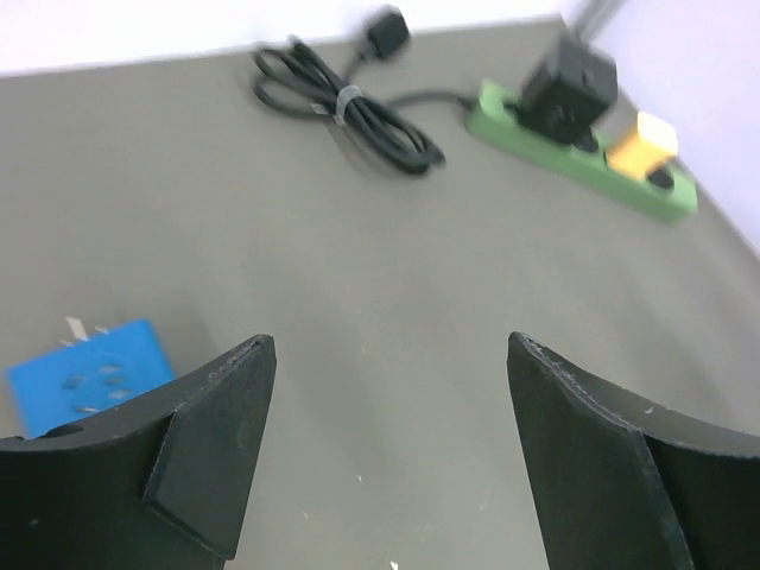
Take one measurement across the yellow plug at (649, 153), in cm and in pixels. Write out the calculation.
Real span ≈ 4.5 cm
Opposite edges: (625, 133), (662, 164)
Span in pixels = √((662 - 625)² + (164 - 133)²) = 48 px
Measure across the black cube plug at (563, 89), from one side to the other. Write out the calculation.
Real span ≈ 6.9 cm
Opposite edges: (536, 70), (599, 116)
Span in pixels = √((599 - 536)² + (116 - 70)²) = 78 px
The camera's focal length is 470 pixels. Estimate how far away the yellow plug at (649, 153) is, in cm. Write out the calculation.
Depth = focal length × real span / span in pixels = 470 × 4.5 / 48 = 44.1 cm
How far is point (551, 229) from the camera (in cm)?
42.2
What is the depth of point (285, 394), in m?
0.284
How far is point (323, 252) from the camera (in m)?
0.336
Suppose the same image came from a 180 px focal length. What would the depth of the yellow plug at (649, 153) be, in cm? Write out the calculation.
Depth = focal length × real span / span in pixels = 180 × 4.5 / 48 = 16.9 cm
